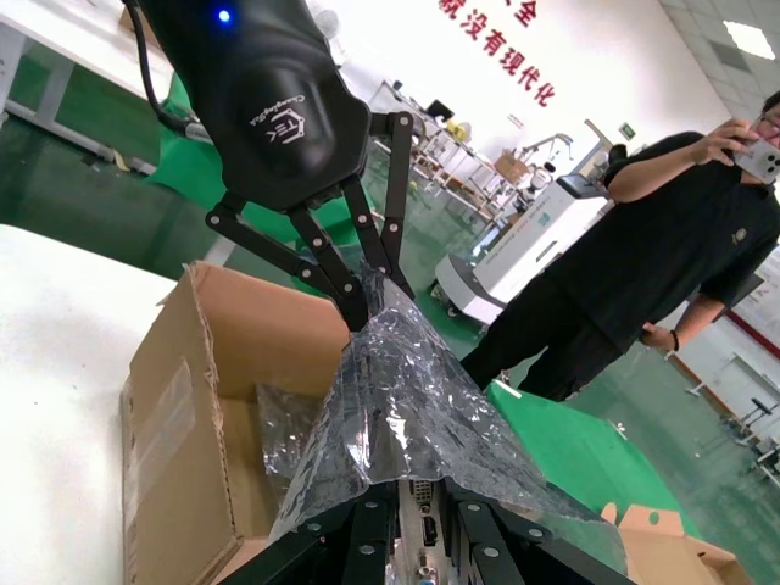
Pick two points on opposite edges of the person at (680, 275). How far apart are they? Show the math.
Real size ≈ 50.0 cm
Edge pixels: (601, 219), (726, 308)
Apparent size = √((726 - 601)² + (308 - 219)²) = 153 px
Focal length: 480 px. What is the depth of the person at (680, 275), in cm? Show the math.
Depth = focal length × real size / apparent size = 480 × 50.0 / 153 = 156.9 cm
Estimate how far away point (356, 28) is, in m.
5.470
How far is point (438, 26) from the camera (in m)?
5.703
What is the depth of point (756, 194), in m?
1.410
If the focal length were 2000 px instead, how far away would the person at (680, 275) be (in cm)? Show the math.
Depth = focal length × real size / apparent size = 2000 × 50.0 / 153 = 653.6 cm
